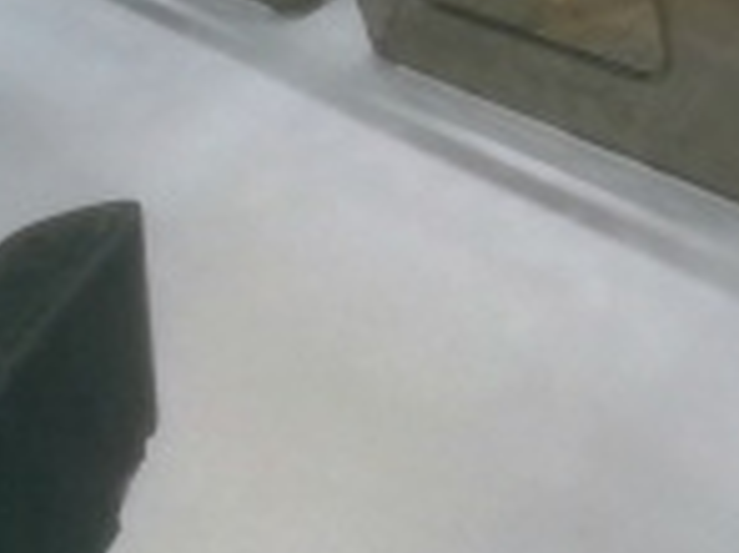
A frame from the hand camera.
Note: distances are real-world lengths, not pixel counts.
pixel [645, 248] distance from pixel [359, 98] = 0.108 m
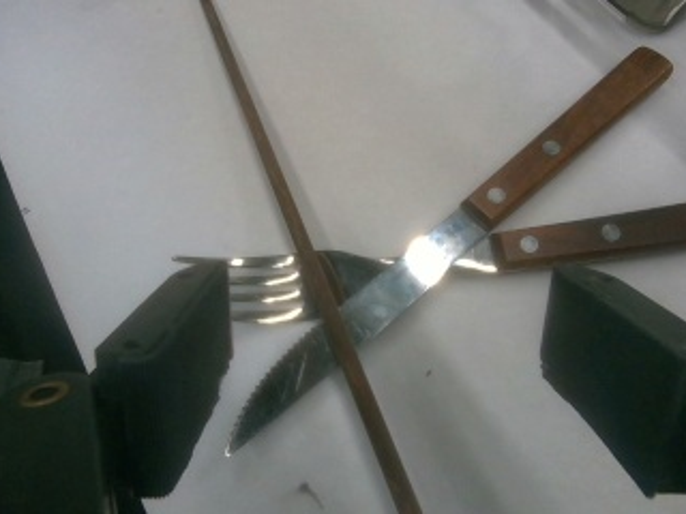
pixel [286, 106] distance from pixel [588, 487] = 0.168 m
